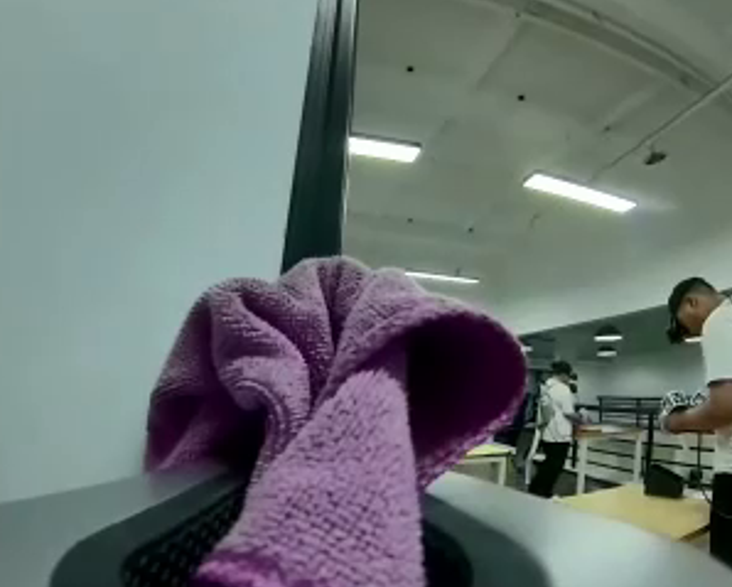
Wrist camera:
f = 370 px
**Say how much deeper the point at (588, 379) sits than the point at (534, 8). Tell me briefly.**
Around 3.37 metres, I think.

**i need the depth for the point at (598, 291)
Tell me briefly.**
Depth: 4.38 metres.

**Which is at less depth: the point at (192, 219) or the point at (431, 259)? Tell me briefly.**
The point at (192, 219) is closest.

**Camera-to-point at (499, 298) range? Tell me briefly.**
Roughly 5.47 metres.

